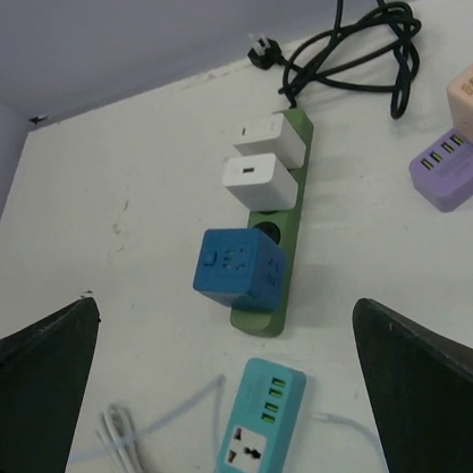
### The white adapter at column 259, row 180 to the green socket strip at column 259, row 323, how far in mm? Roughly is fine.
~132 millimetres

### Distance of the green socket strip at column 259, row 323 from the lens in mm? Roughly is fine.
~418 millimetres

### 30 millimetres of clearance, enough for the white adapter at column 259, row 180? (yes/no)
no

